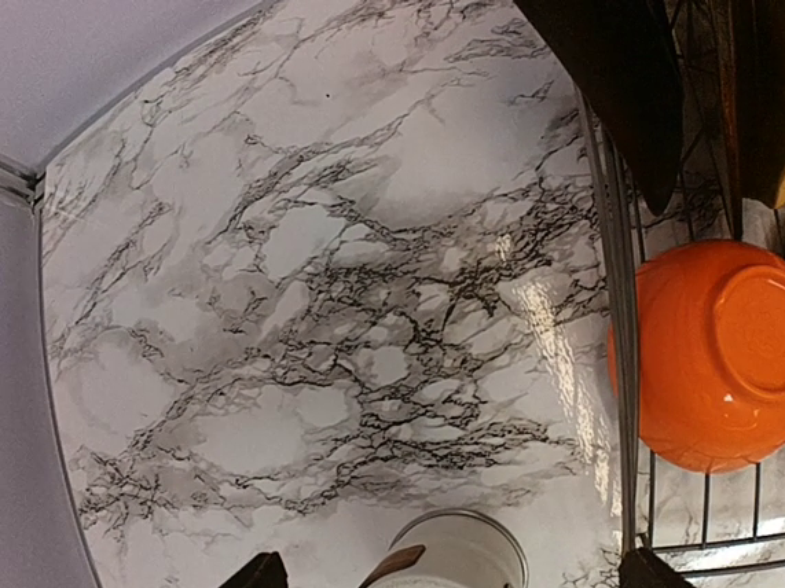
In the camera picture, the vertical way to aim at the orange bowl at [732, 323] is up.
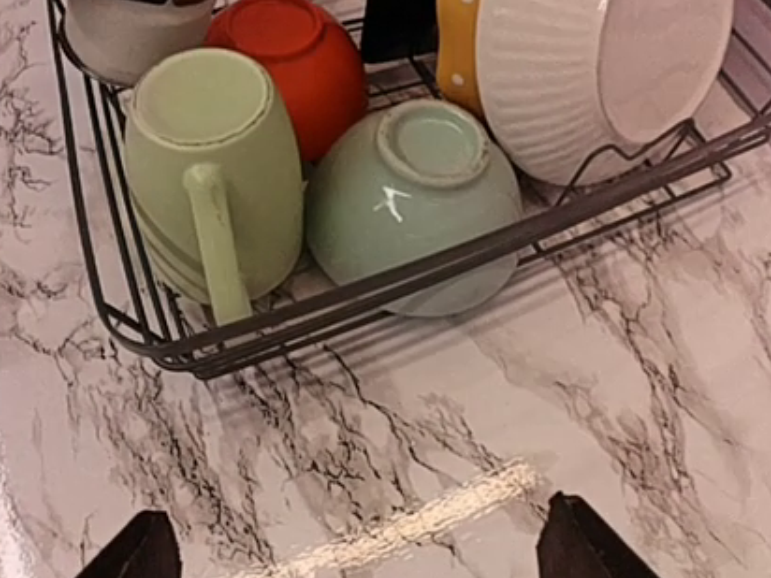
In the camera picture, the vertical way to aim at the white bowl at [605, 19] is up.
